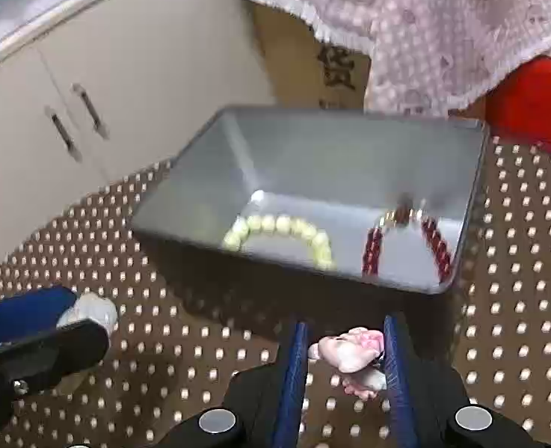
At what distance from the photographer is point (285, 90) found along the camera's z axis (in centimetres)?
113.8

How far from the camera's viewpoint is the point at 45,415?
21.8 cm

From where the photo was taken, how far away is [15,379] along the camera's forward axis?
0.12 meters

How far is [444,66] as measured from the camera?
0.77m

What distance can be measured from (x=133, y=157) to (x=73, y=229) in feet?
2.11

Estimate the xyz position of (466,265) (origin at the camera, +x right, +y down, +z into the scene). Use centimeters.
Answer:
(7.4, 1.6, 16.8)

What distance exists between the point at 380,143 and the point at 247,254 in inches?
3.76

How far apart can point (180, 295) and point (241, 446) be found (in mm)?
162

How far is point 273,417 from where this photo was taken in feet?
0.27

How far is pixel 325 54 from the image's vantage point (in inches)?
37.72

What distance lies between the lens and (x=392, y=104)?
2.472 ft

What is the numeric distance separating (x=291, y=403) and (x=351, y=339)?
0.144 ft

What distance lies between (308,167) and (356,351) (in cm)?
15.1

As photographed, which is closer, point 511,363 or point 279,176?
point 511,363

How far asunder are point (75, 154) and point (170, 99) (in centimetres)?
24.3

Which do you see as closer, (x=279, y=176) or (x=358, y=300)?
(x=358, y=300)

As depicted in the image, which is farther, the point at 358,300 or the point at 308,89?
the point at 308,89

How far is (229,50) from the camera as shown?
1.02m

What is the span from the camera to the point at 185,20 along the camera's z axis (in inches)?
35.48

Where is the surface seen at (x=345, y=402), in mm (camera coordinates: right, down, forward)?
(28, 76, 186)

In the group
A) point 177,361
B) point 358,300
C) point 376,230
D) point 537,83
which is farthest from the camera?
point 537,83

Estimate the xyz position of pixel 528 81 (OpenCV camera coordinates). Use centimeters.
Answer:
(64.3, -37.3, 102.8)

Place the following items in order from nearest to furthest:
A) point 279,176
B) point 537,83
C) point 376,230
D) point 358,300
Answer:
point 358,300
point 376,230
point 279,176
point 537,83
